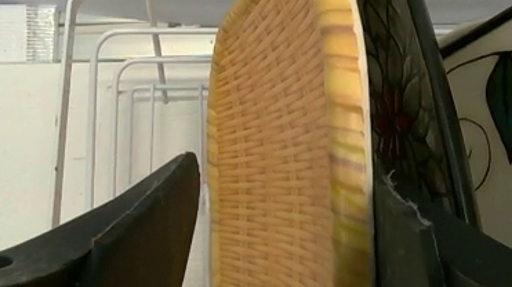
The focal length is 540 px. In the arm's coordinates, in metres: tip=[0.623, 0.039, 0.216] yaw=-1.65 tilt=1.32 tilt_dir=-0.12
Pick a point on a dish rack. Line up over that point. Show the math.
Dish rack: pixel (129, 86)
Spot straight below the gripper: (260, 226)
Error right in the picture ≈ -0.082 m
Error up in the picture ≈ 0.114 m
Picture right, in the arm's axes = (cos(yaw), sin(yaw)) = (cos(-1.65), sin(-1.65)) = (-0.079, -0.997)
Picture up, in the arm's axes = (-sin(yaw), cos(yaw)) = (0.997, -0.079)
Move = error right × picture right + error up × picture up = -0.082 × (-0.079, -0.997) + 0.114 × (0.997, -0.079) = (0.120, 0.073) m
Target = tip + move = (0.623, 0.039) + (0.120, 0.073) = (0.743, 0.112) m
Distance to move = √(0.120² + 0.073²) = 0.140 m
Lined up before moving (within 0.02 m)? 0.140 ≥ 0.02, so no
